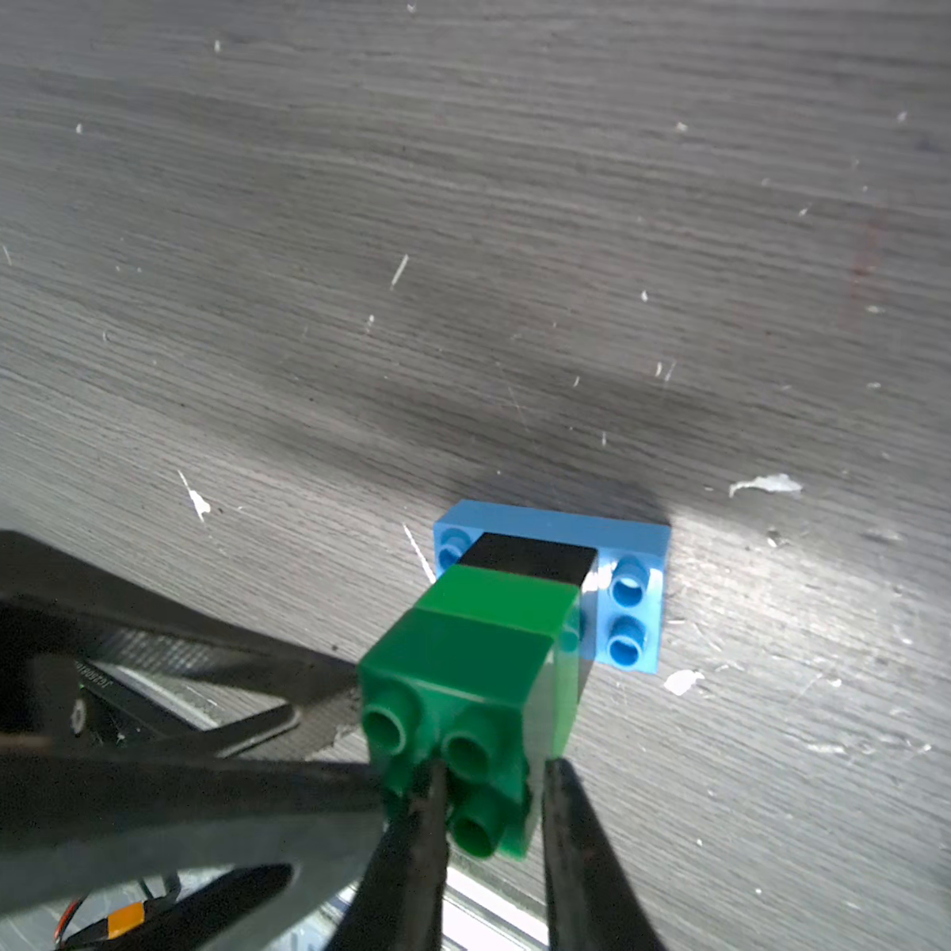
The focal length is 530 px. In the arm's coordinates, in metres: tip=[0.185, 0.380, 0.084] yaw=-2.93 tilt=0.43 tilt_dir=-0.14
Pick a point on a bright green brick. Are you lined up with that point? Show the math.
Bright green brick: at (462, 681)
Going straight down, the gripper lands at: (509, 783)
Offset right in the image ≈ -0.008 m
Offset up in the image ≈ 0.018 m
Image right, in the arm's axes = (cos(yaw), sin(yaw)) = (cos(-2.93), sin(-2.93)) = (-0.978, -0.210)
Image up, in the arm's axes = (-sin(yaw), cos(yaw)) = (0.210, -0.978)
Move = offset right × image right + offset up × image up = -0.008 × (-0.978, -0.210) + 0.018 × (0.210, -0.978) = (0.012, -0.016) m
New position = tip + move = (0.185, 0.380) + (0.012, -0.016) = (0.197, 0.364) m
Length of the move = √(0.012² + (-0.016)²) = 0.02000 m
Lined up (within 0.02 m)? 0.02000 ≥ 0.02, so no
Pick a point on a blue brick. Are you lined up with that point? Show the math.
Blue brick: at (631, 546)
Going straight down, the gripper lands at: (509, 783)
Offset right in the image ≈ 0.009 m
Offset up in the image ≈ 0.022 m
Image right, in the arm's axes = (cos(yaw), sin(yaw)) = (cos(-2.93), sin(-2.93)) = (-0.978, -0.210)
Image up, in the arm's axes = (-sin(yaw), cos(yaw)) = (0.210, -0.978)
Move = offset right × image right + offset up × image up = 0.009 × (-0.978, -0.210) + 0.022 × (0.210, -0.978) = (-0.004, -0.023) m
New position = tip + move = (0.185, 0.380) + (-0.004, -0.023) = (0.181, 0.357) m
Length of the move = √((-0.004)² + (-0.023)²) = 0.023 m
Lined up (within 0.02 m)? 0.023 ≥ 0.02, so no
